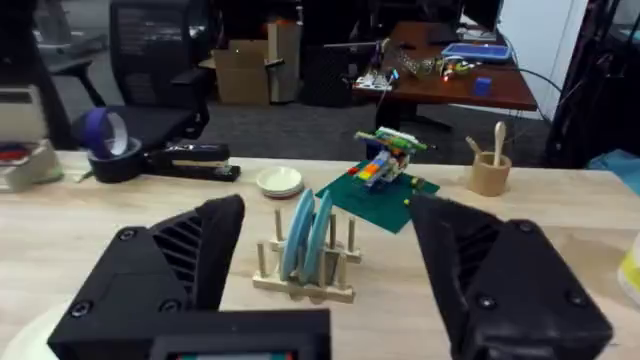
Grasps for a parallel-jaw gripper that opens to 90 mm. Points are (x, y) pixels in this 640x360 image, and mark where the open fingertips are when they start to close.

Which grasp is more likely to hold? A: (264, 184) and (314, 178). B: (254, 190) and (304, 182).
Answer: B

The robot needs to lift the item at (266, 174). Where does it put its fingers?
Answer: [[254, 188], [305, 183]]

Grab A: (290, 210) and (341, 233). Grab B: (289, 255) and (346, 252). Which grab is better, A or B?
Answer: A

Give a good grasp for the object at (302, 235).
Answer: [[290, 218], [341, 216]]

